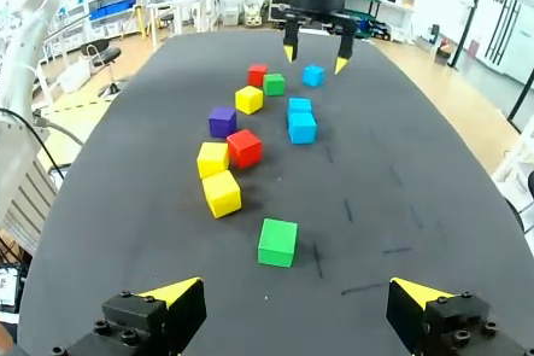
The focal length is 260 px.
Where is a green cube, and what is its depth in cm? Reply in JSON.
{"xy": [277, 234], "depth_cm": 21.1}
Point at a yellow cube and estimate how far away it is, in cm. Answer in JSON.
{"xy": [221, 188], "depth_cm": 23.4}
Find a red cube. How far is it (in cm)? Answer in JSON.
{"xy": [245, 147], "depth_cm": 27.7}
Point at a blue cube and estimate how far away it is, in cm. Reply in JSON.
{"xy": [312, 74], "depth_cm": 44.2}
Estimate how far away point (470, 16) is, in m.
2.807
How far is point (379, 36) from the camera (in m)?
3.527
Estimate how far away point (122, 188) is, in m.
0.251
